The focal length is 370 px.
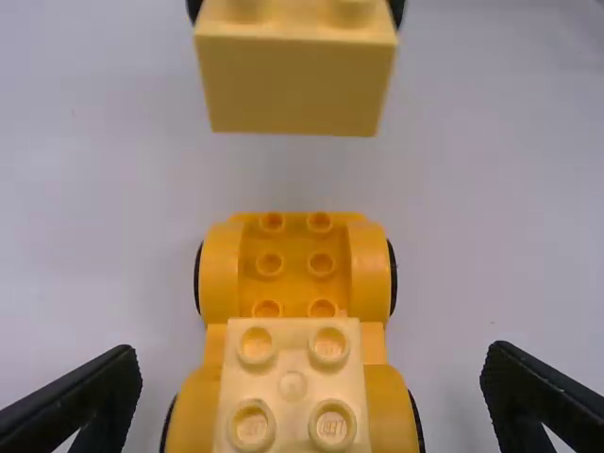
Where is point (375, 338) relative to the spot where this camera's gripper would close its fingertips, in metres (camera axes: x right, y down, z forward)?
(0.018, -0.004, 0.010)

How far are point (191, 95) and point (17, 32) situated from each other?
14.8cm

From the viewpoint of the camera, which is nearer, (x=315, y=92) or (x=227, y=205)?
(x=315, y=92)

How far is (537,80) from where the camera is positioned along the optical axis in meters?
0.220

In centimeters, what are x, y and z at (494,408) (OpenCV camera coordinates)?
(4.5, 4.3, 8.9)

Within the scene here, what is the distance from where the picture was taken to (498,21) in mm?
263

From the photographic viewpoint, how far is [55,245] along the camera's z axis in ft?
0.482

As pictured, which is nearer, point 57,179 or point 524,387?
point 524,387

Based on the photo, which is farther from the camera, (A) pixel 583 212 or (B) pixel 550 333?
(A) pixel 583 212

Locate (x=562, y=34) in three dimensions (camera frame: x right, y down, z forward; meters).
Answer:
(0.175, -0.136, 0.253)

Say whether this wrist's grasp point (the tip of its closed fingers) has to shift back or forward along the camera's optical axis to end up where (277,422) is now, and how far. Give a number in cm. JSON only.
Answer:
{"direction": "back", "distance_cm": 1.9}

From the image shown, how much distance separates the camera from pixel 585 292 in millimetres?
137

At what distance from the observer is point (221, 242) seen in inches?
4.39

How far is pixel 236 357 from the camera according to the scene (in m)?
0.084

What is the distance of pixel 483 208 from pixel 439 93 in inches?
3.33

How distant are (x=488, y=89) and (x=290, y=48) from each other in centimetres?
19.5

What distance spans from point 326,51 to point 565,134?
18.6 cm

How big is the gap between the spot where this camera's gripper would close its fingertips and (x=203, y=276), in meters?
0.039

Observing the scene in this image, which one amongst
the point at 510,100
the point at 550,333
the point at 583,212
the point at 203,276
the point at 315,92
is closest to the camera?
the point at 315,92

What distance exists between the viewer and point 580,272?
0.467ft

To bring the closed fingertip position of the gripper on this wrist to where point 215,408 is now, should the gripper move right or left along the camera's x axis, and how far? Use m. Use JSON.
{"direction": "left", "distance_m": 0.022}

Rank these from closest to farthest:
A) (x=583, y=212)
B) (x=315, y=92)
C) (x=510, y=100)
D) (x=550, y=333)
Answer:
(x=315, y=92), (x=550, y=333), (x=583, y=212), (x=510, y=100)

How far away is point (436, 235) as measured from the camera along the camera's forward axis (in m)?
0.152

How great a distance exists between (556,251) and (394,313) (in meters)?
0.075

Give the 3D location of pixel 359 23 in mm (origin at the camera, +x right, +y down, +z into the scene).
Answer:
(8, -35, 61)

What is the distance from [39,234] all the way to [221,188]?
0.250ft

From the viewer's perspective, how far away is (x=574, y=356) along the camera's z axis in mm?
123
